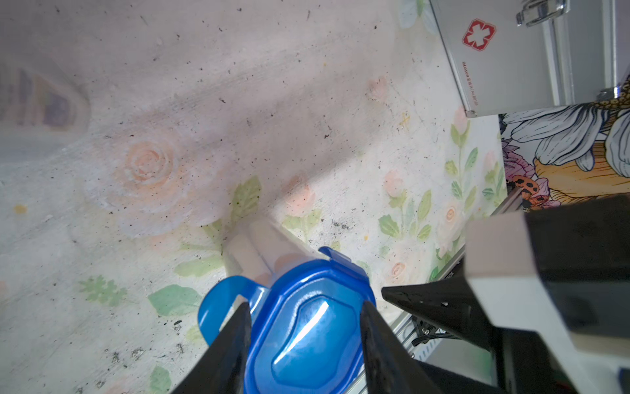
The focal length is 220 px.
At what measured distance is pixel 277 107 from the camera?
9.66 inches

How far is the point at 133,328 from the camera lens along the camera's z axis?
20.8cm

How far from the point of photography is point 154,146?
19.9cm

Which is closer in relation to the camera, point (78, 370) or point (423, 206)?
point (78, 370)

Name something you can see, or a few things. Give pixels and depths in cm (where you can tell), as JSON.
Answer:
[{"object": "silver metal case", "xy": [504, 57], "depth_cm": 30.6}, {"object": "clear plastic cup", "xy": [260, 249]}]

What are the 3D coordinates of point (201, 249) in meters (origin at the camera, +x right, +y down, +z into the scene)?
(-0.109, 0.056, 0.227)

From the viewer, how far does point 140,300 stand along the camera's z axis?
0.685ft

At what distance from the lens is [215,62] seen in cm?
21.3

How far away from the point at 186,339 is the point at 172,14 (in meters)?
0.294

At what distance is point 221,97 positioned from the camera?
21.9cm

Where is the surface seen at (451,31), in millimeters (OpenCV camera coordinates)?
(216, -224, 332)

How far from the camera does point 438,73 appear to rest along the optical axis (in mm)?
354

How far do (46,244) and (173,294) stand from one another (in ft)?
0.338

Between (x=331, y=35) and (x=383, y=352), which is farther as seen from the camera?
(x=331, y=35)

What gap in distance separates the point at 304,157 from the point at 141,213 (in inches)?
6.72

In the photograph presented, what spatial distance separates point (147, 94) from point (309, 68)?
0.164m

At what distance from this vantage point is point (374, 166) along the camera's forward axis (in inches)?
12.52
